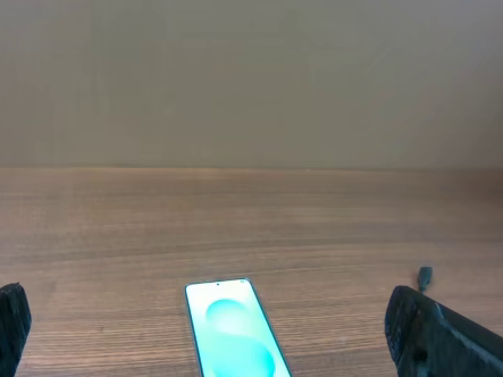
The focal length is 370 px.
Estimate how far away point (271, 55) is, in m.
0.58
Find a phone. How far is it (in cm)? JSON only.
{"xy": [239, 350], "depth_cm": 30.3}
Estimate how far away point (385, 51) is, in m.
0.60
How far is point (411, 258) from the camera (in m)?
0.45
